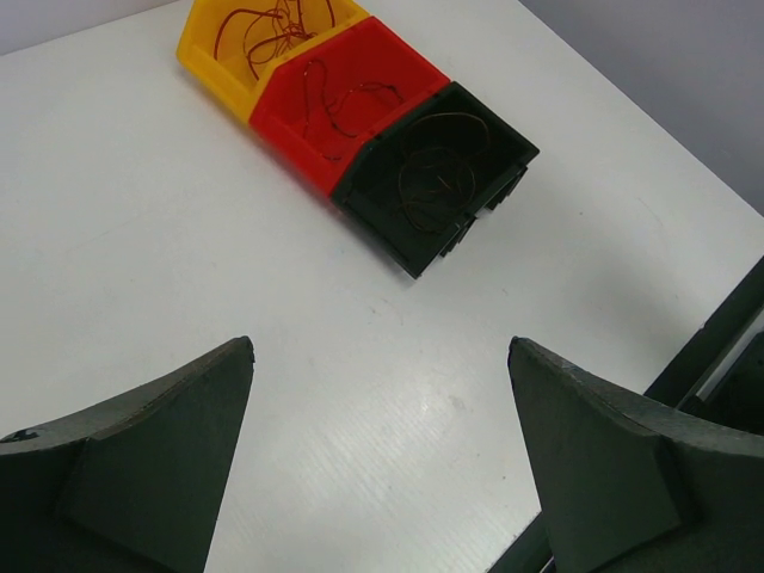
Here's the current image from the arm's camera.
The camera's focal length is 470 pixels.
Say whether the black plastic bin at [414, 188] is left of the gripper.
no
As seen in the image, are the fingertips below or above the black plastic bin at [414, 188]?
below
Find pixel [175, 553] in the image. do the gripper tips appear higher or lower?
higher
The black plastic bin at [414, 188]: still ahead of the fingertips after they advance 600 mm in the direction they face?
no
